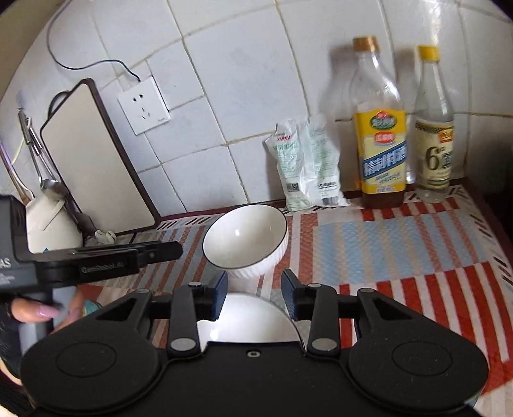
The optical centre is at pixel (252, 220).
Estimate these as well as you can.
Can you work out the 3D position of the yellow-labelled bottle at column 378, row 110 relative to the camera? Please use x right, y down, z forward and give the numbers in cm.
(16.2, -14.4, 25.3)
